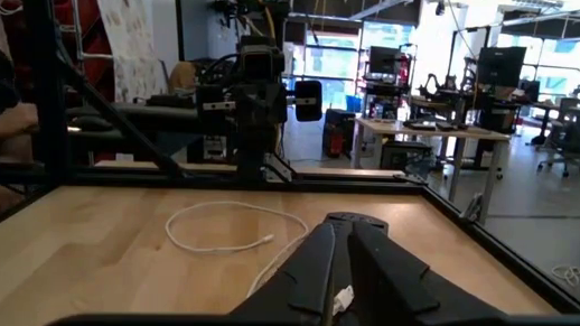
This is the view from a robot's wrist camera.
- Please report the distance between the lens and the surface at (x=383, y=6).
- The camera is 522.6 centimetres from the surface at (x=383, y=6).
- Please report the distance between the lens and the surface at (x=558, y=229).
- The camera is 297.0 centimetres from the surface at (x=558, y=229).
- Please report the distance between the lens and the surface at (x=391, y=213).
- The camera is 64.9 centimetres from the surface at (x=391, y=213).
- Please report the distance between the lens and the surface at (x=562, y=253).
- The camera is 256.8 centimetres from the surface at (x=562, y=253).
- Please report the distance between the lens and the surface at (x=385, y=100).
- The camera is 427.2 centimetres from the surface at (x=385, y=100).
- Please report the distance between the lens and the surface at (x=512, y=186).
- The camera is 401.4 centimetres from the surface at (x=512, y=186).
